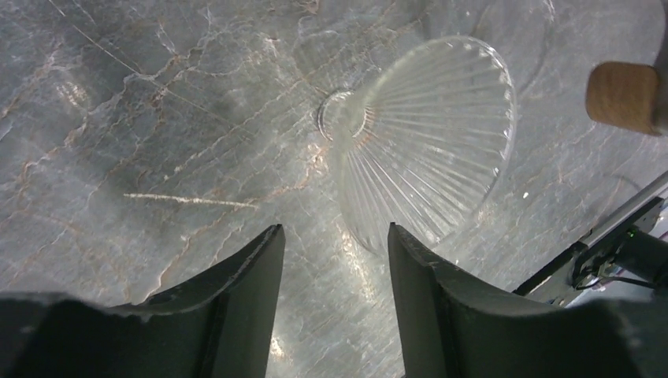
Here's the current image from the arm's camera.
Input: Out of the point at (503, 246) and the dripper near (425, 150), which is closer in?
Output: The dripper near (425, 150).
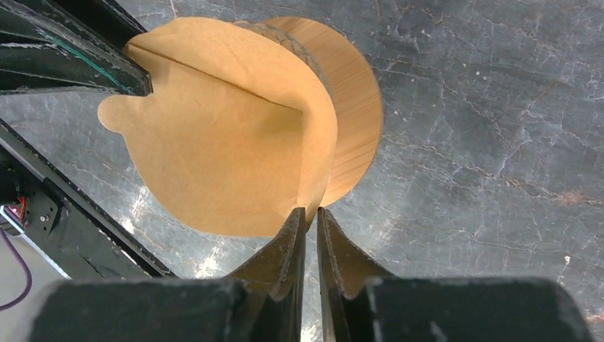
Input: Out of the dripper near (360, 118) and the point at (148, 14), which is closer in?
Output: The dripper near (360, 118).
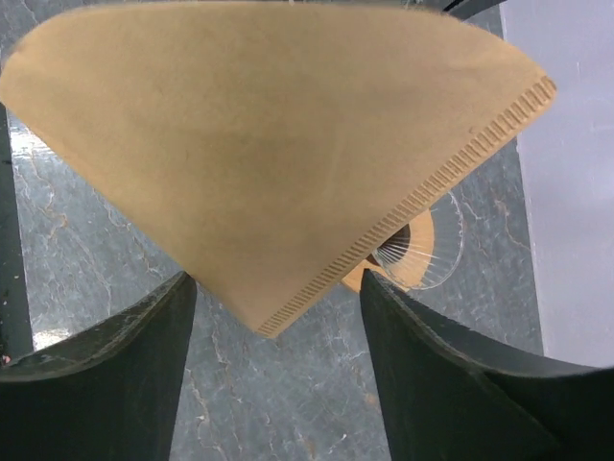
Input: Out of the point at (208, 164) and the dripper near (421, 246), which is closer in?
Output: The point at (208, 164).
